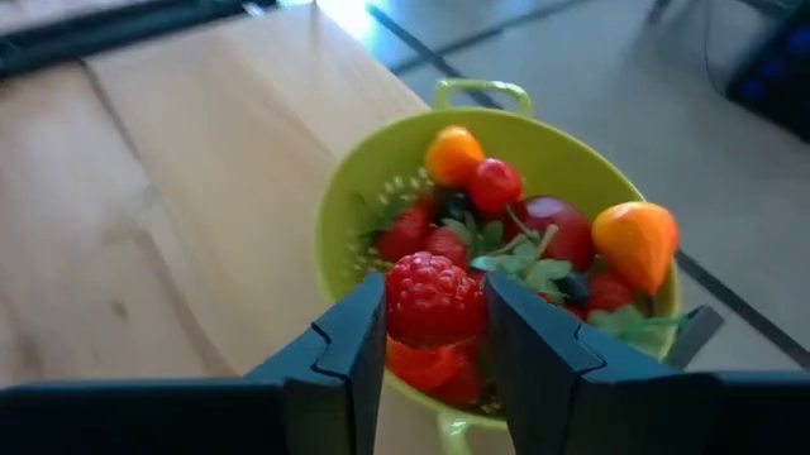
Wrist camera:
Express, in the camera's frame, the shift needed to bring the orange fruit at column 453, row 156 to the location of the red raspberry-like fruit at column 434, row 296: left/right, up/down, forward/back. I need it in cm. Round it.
Left by 2 cm, down by 5 cm and back by 10 cm
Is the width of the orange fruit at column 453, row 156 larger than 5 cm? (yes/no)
No
